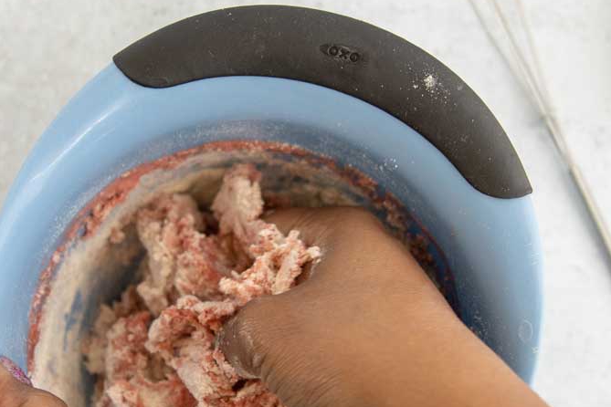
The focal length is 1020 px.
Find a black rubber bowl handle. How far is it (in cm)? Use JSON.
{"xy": [337, 70], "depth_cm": 39.5}
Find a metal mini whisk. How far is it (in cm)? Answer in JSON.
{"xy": [541, 101], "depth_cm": 52.3}
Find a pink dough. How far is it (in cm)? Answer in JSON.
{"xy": [183, 355], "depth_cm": 46.0}
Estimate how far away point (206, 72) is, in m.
0.395
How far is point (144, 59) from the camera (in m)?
0.393
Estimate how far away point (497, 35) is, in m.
0.525
